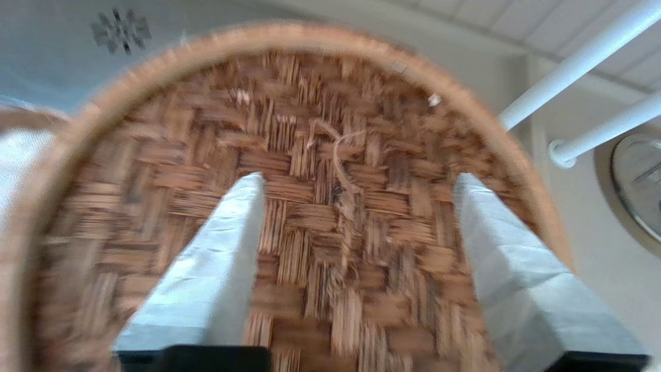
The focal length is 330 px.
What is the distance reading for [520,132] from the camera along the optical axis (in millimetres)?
649

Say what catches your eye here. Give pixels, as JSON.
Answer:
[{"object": "frayed strand", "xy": [348, 202]}, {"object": "weave", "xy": [310, 233]}]

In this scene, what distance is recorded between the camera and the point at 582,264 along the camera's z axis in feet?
1.884
